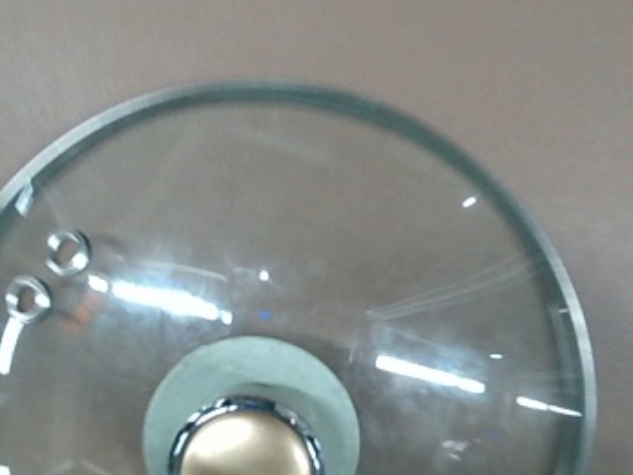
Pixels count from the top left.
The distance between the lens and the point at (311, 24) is 0.25 m.
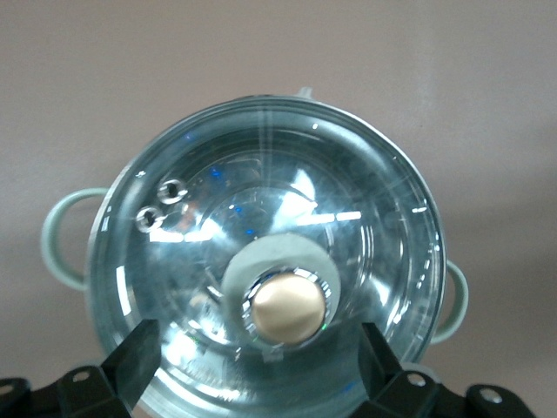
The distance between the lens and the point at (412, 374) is 0.11 m.
